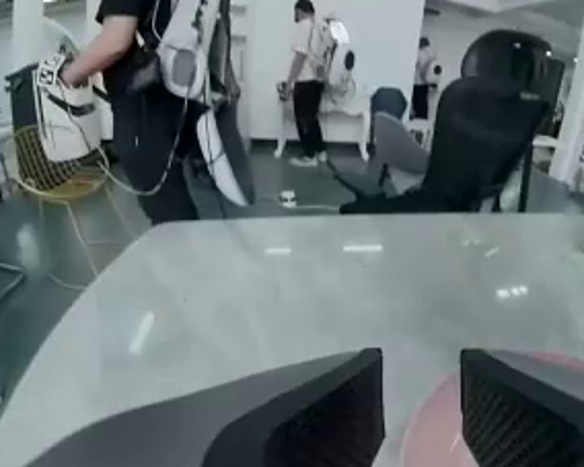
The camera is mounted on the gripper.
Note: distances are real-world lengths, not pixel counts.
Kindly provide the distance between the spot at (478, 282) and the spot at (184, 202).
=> Best guess: 113.0 cm.
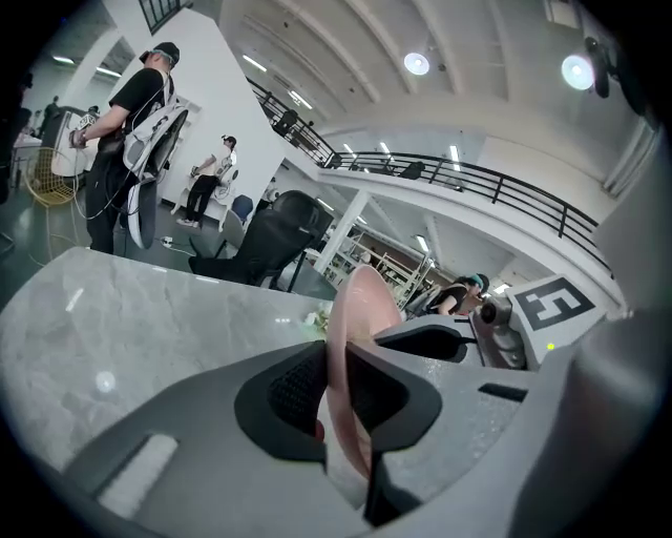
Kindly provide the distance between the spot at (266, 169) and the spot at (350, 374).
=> Best guess: 380.5 cm.
